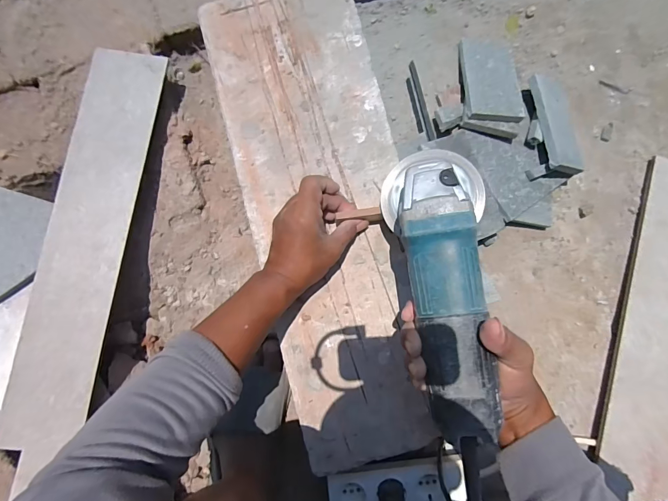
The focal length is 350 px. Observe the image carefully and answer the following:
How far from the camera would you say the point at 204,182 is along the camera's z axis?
52.3 cm

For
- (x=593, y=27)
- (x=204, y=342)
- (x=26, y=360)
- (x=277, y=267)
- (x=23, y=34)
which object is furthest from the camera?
(x=593, y=27)

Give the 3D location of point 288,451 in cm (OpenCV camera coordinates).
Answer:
(-6.5, 28.8, 50.5)

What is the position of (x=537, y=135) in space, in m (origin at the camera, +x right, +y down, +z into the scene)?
(0.303, -0.171, 0.520)

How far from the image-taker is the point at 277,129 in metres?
0.434

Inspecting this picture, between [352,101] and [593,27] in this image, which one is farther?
[593,27]

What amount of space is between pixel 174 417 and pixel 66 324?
27.4cm

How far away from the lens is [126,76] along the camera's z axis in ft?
1.553

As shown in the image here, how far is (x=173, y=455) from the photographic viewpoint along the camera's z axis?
0.256 m

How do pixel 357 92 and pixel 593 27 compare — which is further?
pixel 593 27

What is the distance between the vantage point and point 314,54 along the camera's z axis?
44.2cm

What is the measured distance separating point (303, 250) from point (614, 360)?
19.66 inches

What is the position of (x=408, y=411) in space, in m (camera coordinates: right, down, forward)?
(0.090, 0.193, 0.423)

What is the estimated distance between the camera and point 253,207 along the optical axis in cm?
42.7

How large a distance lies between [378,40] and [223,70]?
266 millimetres

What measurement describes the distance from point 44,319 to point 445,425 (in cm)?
47.2

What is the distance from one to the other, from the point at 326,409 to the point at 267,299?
16.7 centimetres

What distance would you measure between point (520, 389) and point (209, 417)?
26.0 centimetres

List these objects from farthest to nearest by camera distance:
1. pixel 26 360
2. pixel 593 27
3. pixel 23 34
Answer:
1. pixel 593 27
2. pixel 23 34
3. pixel 26 360

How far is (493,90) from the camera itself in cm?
51.7

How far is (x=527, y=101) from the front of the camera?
551mm

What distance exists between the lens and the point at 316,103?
1.441 feet

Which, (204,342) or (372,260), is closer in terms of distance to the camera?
(204,342)
